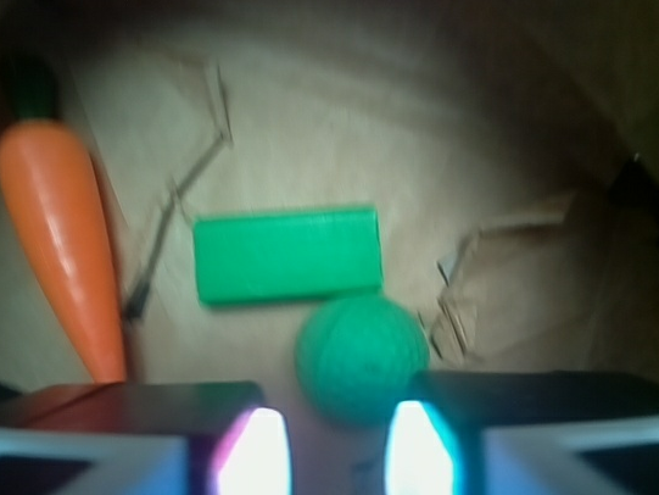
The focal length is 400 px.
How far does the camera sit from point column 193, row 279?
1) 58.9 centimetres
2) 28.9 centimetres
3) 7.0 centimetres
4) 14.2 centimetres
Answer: 4) 14.2 centimetres
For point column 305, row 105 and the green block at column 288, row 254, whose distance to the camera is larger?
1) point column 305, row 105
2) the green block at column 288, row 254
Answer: 1) point column 305, row 105
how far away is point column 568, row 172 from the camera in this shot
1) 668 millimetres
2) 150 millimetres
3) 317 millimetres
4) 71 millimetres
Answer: 2) 150 millimetres
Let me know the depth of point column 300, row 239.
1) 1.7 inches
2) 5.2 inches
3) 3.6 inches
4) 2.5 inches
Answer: 2) 5.2 inches
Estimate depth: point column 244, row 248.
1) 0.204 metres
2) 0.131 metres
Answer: 2) 0.131 metres
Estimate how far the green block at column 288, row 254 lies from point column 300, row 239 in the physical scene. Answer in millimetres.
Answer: 6 millimetres
